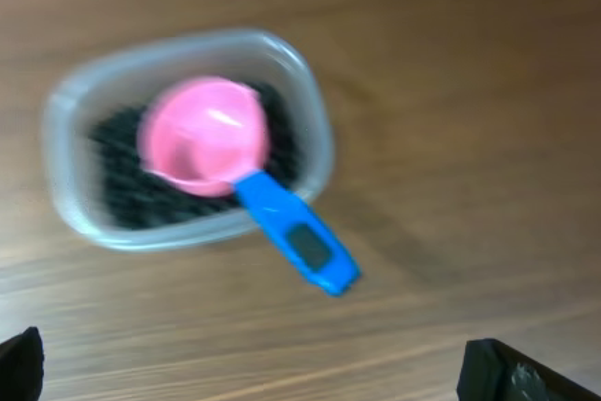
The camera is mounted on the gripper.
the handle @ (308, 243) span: 8.1 centimeters
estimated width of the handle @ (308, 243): 2.6 centimeters
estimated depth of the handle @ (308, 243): 22.8 centimeters
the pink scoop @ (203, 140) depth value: 29.9 centimeters
